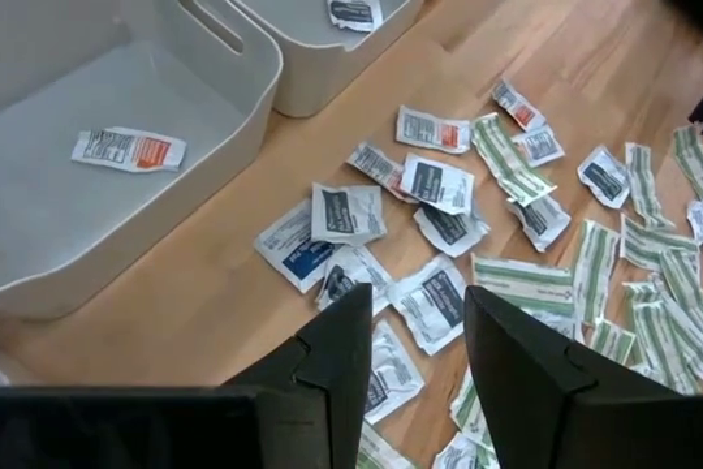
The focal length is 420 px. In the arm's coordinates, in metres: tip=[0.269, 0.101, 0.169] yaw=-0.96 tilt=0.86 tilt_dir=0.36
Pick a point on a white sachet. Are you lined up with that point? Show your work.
White sachet: pixel (438, 183)
Spot straight below the gripper: (324, 392)
Gap right in the picture ≈ 0.074 m
Gap up in the picture ≈ 0.152 m
Picture right, in the arm's axes = (cos(yaw), sin(yaw)) = (cos(-0.96), sin(-0.96)) = (0.574, -0.819)
Picture up, in the arm's axes = (-sin(yaw), cos(yaw)) = (0.819, 0.574)
Move = gap right * picture right + gap up * picture up = 0.074 * (0.574, -0.819) + 0.152 * (0.819, 0.574) = (0.167, 0.027) m
Goal = tip + move = (0.269, 0.101) + (0.167, 0.027) = (0.436, 0.128) m
Length of the move = sqrt(0.167^2 + 0.027^2) = 0.169 m
Lined up (within 0.02 m)? 0.169 >= 0.02, so no
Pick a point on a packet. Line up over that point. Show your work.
Packet: pixel (123, 149)
Spot straight below the gripper: (324, 392)
Gap right in the picture ≈ -0.141 m
Gap up in the picture ≈ 0.139 m
Picture right, in the arm's axes = (cos(yaw), sin(yaw)) = (cos(-0.96), sin(-0.96)) = (0.574, -0.819)
Picture up, in the arm's axes = (-sin(yaw), cos(yaw)) = (0.819, 0.574)
Move = gap right * picture right + gap up * picture up = -0.141 * (0.574, -0.819) + 0.139 * (0.819, 0.574) = (0.033, 0.195) m
Goal = tip + move = (0.269, 0.101) + (0.033, 0.195) = (0.302, 0.296) m
Length of the move = sqrt(0.033^2 + 0.195^2) = 0.198 m
Lined up before moving (within 0.02 m)? 0.198 >= 0.02, so no
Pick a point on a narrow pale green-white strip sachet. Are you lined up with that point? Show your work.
Narrow pale green-white strip sachet: pixel (594, 262)
Spot straight below the gripper: (324, 392)
Gap right in the picture ≈ 0.212 m
Gap up in the picture ≈ 0.107 m
Picture right, in the arm's axes = (cos(yaw), sin(yaw)) = (cos(-0.96), sin(-0.96)) = (0.574, -0.819)
Picture up, in the arm's axes = (-sin(yaw), cos(yaw)) = (0.819, 0.574)
Move = gap right * picture right + gap up * picture up = 0.212 * (0.574, -0.819) + 0.107 * (0.819, 0.574) = (0.209, -0.112) m
Goal = tip + move = (0.269, 0.101) + (0.209, -0.112) = (0.478, -0.011) m
Length of the move = sqrt(0.209^2 + (-0.112)^2) = 0.237 m
Lined up (within 0.02 m)? 0.237 >= 0.02, so no
